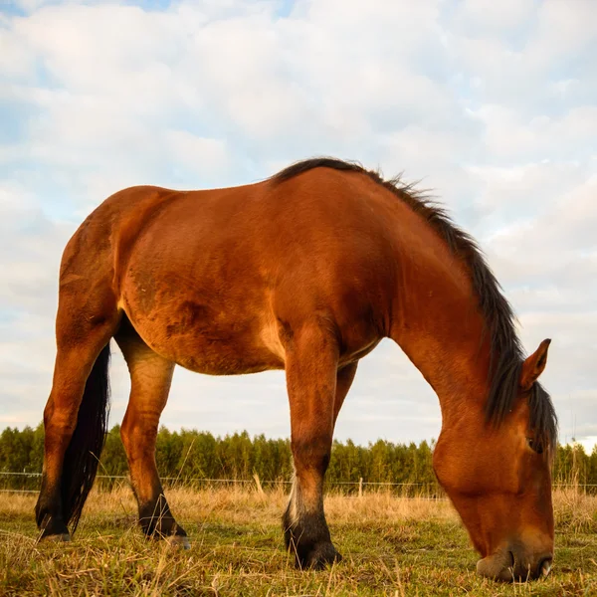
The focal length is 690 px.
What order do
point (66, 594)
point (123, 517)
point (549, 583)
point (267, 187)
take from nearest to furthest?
point (66, 594) → point (549, 583) → point (267, 187) → point (123, 517)

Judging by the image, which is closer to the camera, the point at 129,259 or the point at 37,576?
the point at 37,576

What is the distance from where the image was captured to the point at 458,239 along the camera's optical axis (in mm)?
5098

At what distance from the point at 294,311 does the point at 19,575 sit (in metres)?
2.39

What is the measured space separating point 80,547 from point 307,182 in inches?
120

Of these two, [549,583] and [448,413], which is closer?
[549,583]

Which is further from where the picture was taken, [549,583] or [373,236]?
[373,236]

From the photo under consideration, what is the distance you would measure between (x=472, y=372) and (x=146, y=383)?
333 centimetres

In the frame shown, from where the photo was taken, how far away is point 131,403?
6582 mm

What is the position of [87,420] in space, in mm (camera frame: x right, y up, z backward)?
(-2025, -1167, -6594)

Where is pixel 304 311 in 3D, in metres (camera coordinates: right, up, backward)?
(0.04, -0.09, -4.66)

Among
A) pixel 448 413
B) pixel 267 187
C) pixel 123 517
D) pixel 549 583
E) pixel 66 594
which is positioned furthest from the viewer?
pixel 123 517

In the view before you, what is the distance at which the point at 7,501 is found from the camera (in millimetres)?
12609

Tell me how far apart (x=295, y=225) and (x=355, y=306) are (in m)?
0.79

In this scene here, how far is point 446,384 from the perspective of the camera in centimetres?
470

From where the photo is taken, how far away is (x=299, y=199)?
5219 mm

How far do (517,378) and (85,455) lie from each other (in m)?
4.08

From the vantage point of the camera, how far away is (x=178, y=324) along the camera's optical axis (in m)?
5.69

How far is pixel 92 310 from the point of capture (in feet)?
21.0

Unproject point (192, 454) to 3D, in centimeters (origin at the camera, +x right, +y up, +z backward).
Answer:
(-327, -481, -2125)

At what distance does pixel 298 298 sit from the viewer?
471 centimetres

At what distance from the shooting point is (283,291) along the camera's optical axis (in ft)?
15.9

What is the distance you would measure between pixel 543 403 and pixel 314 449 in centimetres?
151
